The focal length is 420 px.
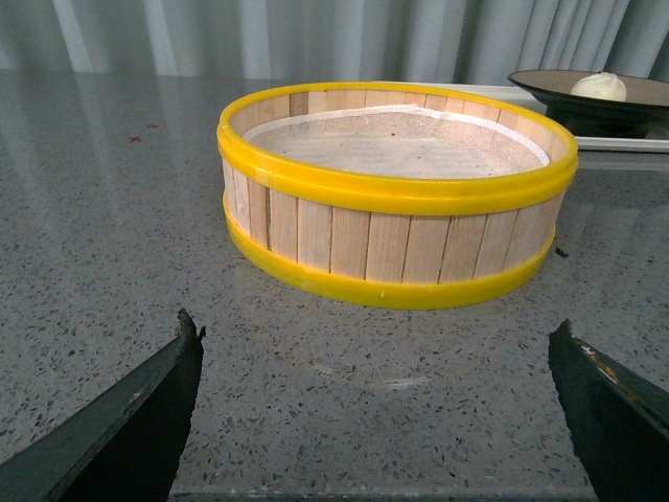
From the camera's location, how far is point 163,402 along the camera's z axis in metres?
0.079

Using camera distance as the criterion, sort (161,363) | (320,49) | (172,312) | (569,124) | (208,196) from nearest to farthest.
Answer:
(161,363) < (172,312) < (208,196) < (569,124) < (320,49)

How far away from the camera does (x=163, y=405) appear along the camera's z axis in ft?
0.260

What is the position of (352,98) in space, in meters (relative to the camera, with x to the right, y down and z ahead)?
(0.016, -0.134, 0.352)

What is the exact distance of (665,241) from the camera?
0.905ft

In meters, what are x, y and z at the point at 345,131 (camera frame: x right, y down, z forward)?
(0.010, -0.106, 0.351)

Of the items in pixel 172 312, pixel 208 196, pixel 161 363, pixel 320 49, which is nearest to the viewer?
pixel 161 363

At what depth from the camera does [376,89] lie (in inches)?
13.84

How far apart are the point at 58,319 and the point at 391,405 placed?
15.2 centimetres

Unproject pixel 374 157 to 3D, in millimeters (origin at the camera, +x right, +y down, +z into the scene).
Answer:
(30, -74, 310)

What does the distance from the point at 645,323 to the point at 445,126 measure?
0.211 m

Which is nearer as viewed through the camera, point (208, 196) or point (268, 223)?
point (268, 223)

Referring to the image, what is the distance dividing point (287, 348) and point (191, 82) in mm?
621

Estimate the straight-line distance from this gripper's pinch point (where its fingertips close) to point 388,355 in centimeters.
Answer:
8.0

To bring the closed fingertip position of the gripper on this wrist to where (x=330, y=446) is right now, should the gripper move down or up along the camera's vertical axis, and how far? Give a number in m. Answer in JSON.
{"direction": "down", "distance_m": 0.043}

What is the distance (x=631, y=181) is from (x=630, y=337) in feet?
0.788

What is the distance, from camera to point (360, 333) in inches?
7.46

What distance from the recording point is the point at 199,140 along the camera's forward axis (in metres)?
0.406

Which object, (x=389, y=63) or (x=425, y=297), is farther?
(x=389, y=63)

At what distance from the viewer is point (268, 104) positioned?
310 millimetres

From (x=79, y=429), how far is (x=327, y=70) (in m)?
0.745

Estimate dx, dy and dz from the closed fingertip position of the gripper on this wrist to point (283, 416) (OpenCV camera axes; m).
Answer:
(-0.027, 0.036, 0.049)

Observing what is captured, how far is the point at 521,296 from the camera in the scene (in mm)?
217

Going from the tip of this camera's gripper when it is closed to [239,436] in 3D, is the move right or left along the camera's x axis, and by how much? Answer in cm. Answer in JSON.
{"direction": "left", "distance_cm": 4.1}

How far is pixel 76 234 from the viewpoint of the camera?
24.8 cm
